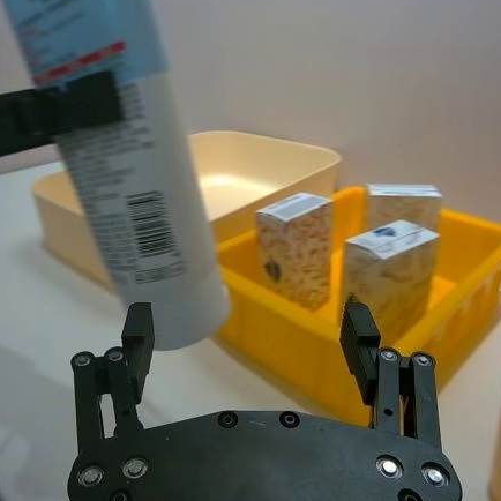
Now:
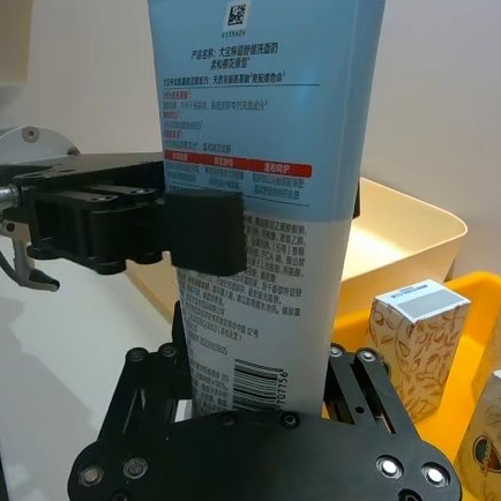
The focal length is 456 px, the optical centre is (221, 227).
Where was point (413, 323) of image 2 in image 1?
[287, 222]
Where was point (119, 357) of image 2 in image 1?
[51, 317]
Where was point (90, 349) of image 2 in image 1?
[23, 316]
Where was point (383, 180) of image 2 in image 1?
[269, 133]
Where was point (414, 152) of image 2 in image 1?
[288, 102]
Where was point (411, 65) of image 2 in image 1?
[271, 26]
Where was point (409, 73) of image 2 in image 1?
[270, 33]
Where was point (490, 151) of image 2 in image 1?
[345, 89]
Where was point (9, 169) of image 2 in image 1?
out of view
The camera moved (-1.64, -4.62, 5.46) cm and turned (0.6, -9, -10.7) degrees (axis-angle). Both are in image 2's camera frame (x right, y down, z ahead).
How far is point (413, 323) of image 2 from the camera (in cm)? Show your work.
In image 1: (287, 222)
Lens distortion: small
With the camera's turn undone = (287, 222) rotated by (-0.6, 9, 10.7) degrees = (361, 246)
Disparity in y = 246 - 323 = -77 px
Pixels from centre = 246 - 227 = 19 px
Depth = (focal length * move down - pixels from centre * move ahead) / disparity = (456 * (-4.62) - 19 * 5.46) / (-77) = (-2106.72 - 103.74) / (-77) = -2210.46 / (-77) = 28.7 cm
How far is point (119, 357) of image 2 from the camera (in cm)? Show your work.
In image 1: (51, 317)
Lens distortion: small
With the camera's turn undone = (51, 317) rotated by (-0.6, 9, 10.7) degrees = (115, 292)
Disparity in y = 292 - 357 = -65 px
Pixels from centre = 292 - 227 = 65 px
Depth = (focal length * move down - pixels from centre * move ahead) / disparity = (456 * (-4.62) - 65 * 5.46) / (-65) = (-2106.72 - 354.9) / (-65) = -2461.62 / (-65) = 37.9 cm
